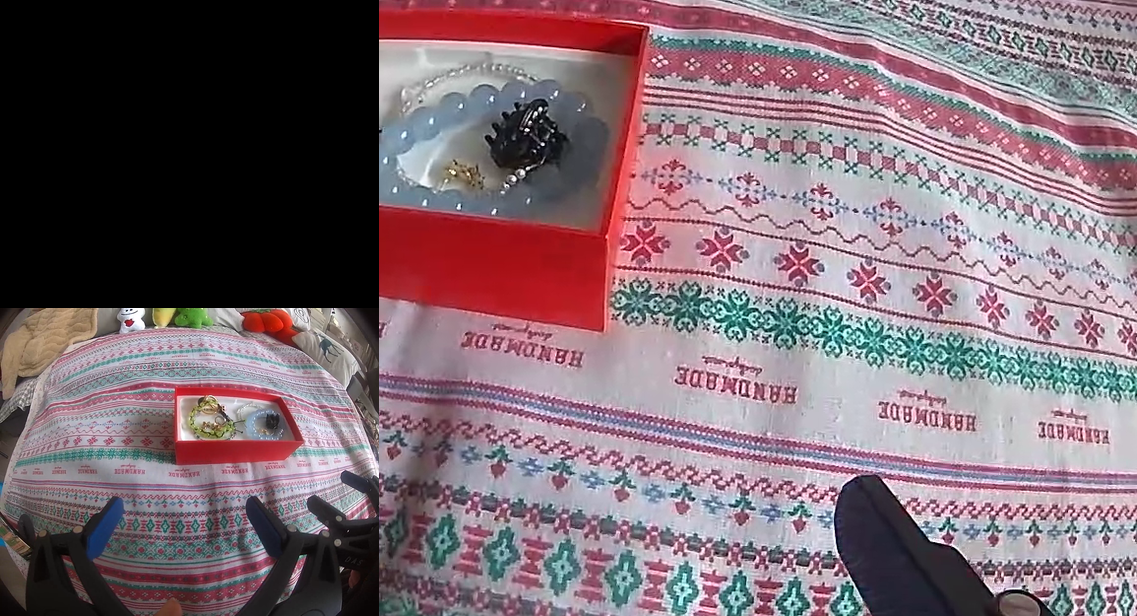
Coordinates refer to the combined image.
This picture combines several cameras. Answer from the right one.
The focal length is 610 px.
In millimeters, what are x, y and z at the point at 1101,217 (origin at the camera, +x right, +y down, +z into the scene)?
(187, -47, 285)

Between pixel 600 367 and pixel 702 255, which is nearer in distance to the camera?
pixel 600 367

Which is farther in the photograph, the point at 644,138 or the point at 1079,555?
the point at 644,138

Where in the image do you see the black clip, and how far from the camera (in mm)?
(520, 141), 175 mm

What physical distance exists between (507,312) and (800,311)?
0.100 meters

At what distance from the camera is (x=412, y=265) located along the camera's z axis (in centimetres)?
16.3

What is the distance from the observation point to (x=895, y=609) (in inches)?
3.49

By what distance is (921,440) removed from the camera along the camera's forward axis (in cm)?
20.6

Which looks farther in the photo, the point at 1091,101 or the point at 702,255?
the point at 1091,101

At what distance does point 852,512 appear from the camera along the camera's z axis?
0.106m

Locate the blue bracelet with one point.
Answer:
(446, 199)

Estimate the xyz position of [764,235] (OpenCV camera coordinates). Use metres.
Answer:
(0.003, -0.027, 0.226)

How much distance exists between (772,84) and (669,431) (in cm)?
16.1

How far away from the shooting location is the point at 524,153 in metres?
0.175

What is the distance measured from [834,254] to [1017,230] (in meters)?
0.099

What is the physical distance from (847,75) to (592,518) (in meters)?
0.216

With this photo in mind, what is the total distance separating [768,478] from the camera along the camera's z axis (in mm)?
188

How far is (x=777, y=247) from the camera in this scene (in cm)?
22.5

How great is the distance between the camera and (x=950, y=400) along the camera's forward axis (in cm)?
21.5
